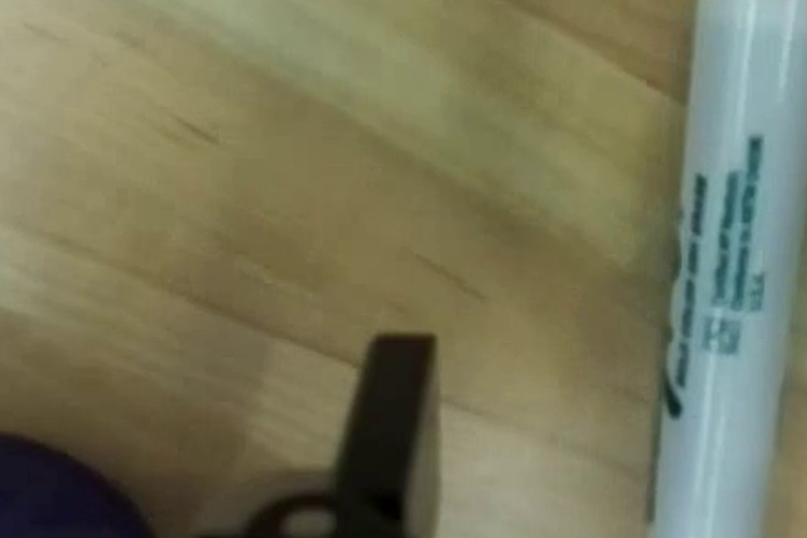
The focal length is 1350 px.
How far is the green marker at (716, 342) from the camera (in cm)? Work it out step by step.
True span ≈ 1.7 cm
Endpoints: (666, 336), (786, 352)
Span in pixels = √((786 - 666)² + (352 - 336)²) = 121 px
Depth = focal length · true span / span in pixels = 1350 · 1.7 / 121 = 19.0 cm
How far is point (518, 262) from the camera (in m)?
0.206
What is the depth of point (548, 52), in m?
0.198
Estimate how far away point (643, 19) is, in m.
0.197
